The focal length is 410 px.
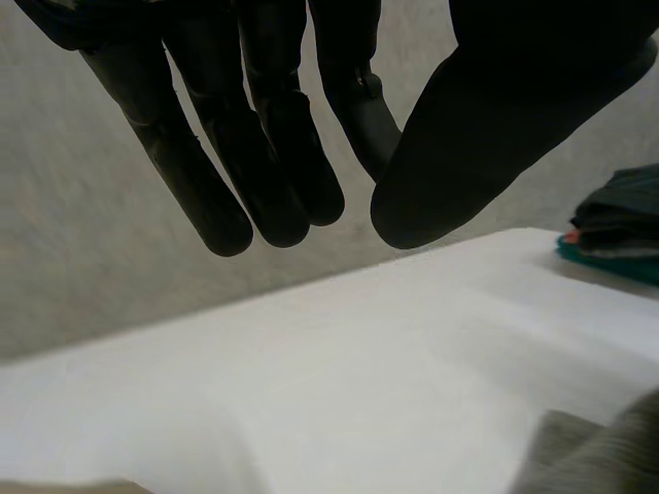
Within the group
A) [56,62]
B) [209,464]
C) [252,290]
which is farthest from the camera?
[252,290]

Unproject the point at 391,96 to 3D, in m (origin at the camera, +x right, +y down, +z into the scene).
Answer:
(0.109, -0.275, 0.718)

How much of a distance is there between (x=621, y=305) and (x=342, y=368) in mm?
348

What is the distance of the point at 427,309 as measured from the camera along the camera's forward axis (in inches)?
21.96

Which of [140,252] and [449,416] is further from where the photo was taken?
[140,252]

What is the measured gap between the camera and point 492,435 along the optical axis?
313 mm

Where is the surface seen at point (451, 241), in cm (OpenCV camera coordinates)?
(25.5, -1.9, 85.1)

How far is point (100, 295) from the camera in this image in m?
0.590

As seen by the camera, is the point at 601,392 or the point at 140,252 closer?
the point at 601,392

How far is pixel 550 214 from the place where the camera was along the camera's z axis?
0.954m

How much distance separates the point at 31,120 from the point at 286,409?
48.4 centimetres

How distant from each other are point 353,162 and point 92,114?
40.3cm

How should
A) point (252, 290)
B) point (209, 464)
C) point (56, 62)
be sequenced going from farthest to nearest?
point (252, 290) → point (56, 62) → point (209, 464)

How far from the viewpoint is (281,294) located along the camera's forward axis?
69.2 cm

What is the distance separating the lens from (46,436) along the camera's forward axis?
387 millimetres

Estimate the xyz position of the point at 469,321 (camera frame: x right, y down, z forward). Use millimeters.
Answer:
(173, 89, 504)

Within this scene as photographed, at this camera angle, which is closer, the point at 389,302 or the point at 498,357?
the point at 498,357

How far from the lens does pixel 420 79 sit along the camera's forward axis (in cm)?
73.2

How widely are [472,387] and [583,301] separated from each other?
242mm

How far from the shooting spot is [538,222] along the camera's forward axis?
3.099 ft

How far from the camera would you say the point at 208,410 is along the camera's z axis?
1.300 ft

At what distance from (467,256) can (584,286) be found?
23.0cm

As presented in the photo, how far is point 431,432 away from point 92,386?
39.2 centimetres
